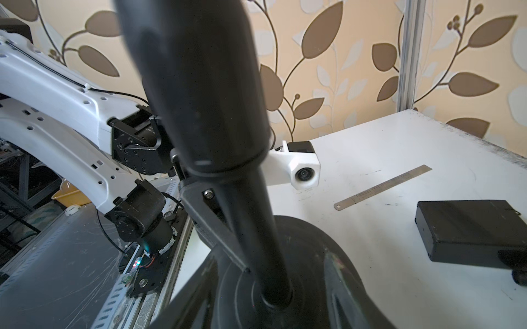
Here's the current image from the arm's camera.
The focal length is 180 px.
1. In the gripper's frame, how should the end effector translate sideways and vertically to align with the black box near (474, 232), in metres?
Right by 0.265 metres, down by 0.095 metres.
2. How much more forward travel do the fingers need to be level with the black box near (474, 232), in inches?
4.4 inches.
